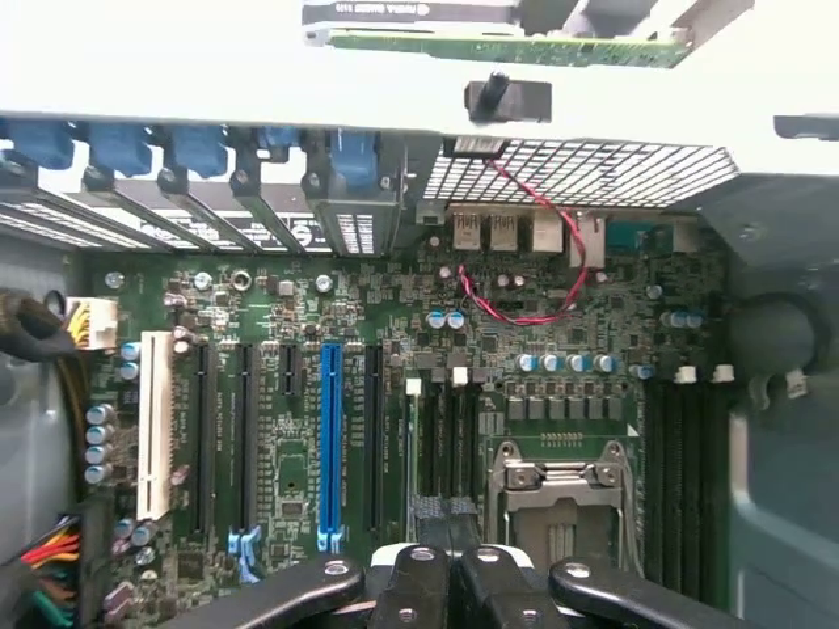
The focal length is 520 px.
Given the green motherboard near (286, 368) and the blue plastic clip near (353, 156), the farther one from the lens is the green motherboard.
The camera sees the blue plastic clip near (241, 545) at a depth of 23.7 centimetres.
